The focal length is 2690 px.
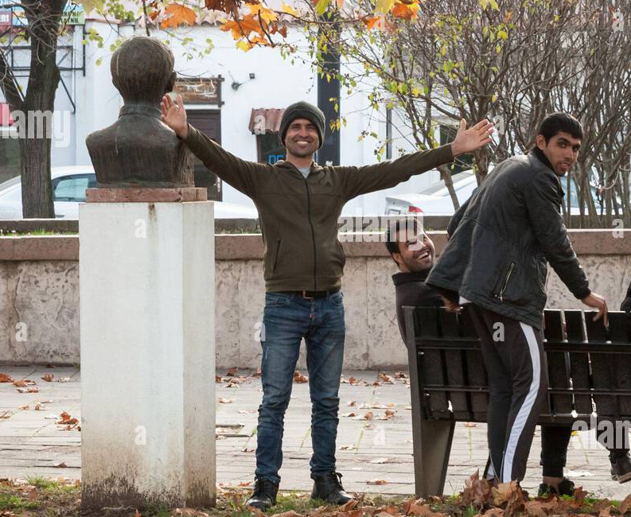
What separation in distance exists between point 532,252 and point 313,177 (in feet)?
4.06

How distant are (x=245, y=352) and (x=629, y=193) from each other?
11.0 meters

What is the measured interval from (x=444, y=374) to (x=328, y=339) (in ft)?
1.95

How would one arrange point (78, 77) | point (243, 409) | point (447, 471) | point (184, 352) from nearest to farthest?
point (184, 352)
point (447, 471)
point (243, 409)
point (78, 77)

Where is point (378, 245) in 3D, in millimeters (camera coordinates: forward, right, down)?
(23728, 554, -116)

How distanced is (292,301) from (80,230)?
121 centimetres

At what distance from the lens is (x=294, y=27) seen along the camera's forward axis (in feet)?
164

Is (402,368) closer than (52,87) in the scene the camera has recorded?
Yes

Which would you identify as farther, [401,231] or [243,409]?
[243,409]

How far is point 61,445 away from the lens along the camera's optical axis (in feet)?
55.4

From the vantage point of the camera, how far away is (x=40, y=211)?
34.6 metres

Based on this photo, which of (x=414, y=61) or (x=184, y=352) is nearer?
(x=184, y=352)

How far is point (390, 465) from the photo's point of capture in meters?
15.6

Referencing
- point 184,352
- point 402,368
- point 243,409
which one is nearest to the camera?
point 184,352

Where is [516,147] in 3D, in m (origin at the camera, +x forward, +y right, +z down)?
(29.46, 2.20, -1.22)

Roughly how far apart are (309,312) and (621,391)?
60.0 inches

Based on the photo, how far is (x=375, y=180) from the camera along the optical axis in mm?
13264

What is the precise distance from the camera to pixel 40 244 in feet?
78.9

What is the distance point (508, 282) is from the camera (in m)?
12.2

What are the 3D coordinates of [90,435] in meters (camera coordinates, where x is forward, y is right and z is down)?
(12.10, -1.01, 0.79)

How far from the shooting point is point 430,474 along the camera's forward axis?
1306 centimetres

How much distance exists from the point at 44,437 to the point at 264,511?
17.6 ft

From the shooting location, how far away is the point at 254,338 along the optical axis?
24.2m
